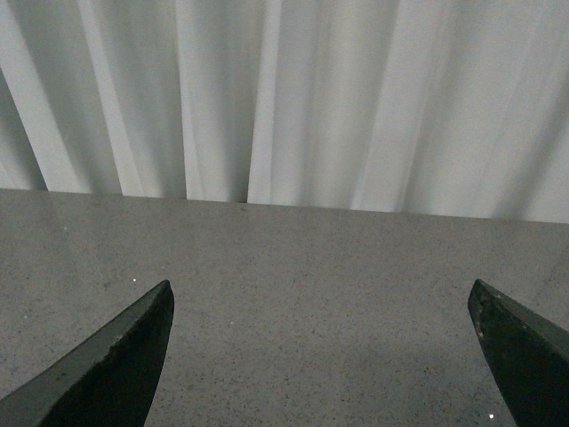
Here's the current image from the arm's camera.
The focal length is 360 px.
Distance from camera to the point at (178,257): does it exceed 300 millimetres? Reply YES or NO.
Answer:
YES
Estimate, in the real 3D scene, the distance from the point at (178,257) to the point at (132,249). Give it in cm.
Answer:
Around 8.1 centimetres, point to point.
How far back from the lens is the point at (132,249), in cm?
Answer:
That's 57.8 centimetres.
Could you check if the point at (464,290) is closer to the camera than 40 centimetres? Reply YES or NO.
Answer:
NO
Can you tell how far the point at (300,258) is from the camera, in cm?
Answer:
About 56.7 centimetres from the camera.
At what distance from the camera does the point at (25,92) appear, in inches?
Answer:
Somewhere near 23.9 inches.
